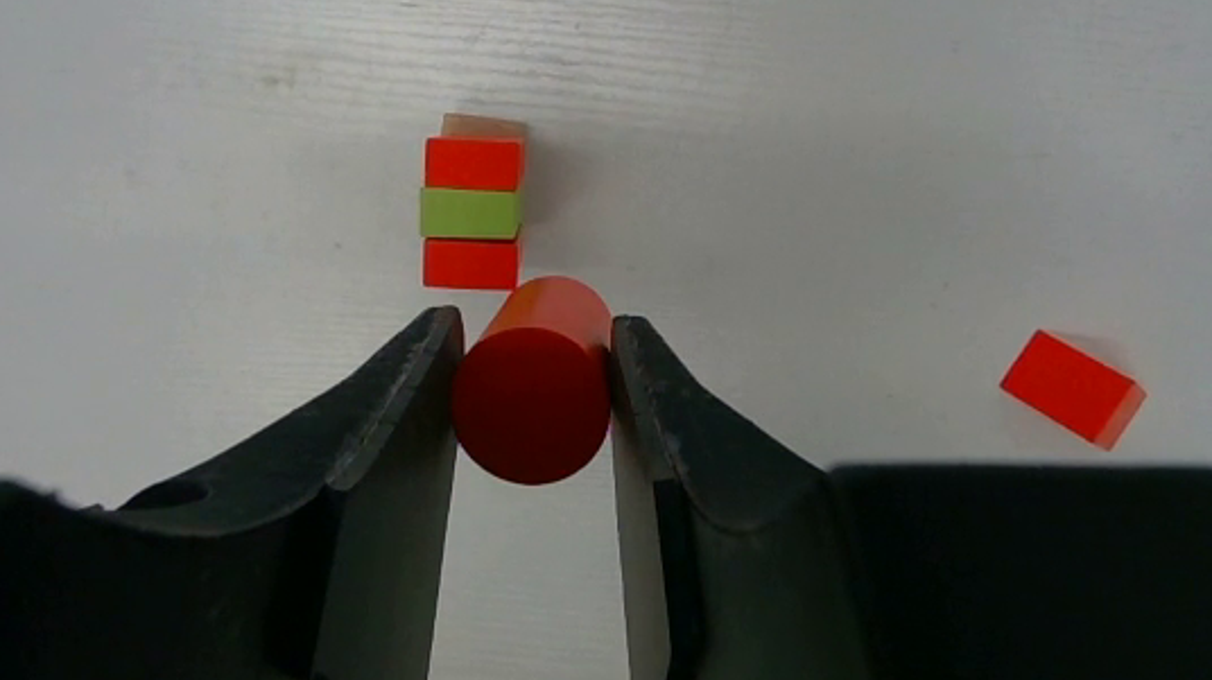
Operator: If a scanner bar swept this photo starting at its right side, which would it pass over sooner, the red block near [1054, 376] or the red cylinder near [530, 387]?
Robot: the red block
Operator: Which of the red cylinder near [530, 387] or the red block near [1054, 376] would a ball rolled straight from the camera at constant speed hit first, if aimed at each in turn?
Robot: the red cylinder
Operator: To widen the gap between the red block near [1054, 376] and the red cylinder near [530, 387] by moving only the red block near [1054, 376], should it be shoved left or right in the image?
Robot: right
